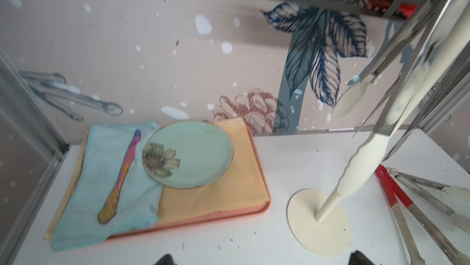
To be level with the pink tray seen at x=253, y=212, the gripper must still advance 23.1 centimeters.
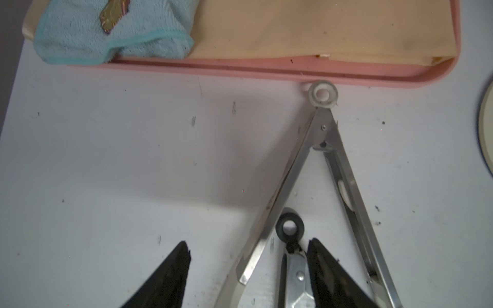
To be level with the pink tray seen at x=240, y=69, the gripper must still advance 11.6 centimeters.
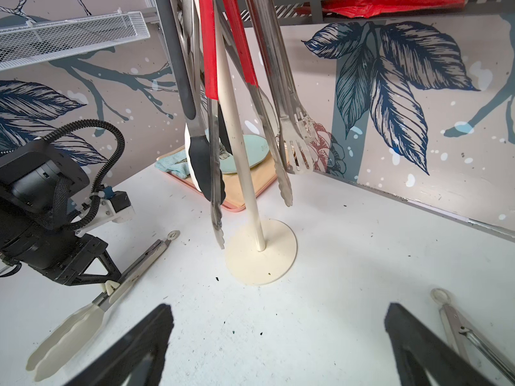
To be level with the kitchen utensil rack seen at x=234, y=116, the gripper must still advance 21.3 centimeters.
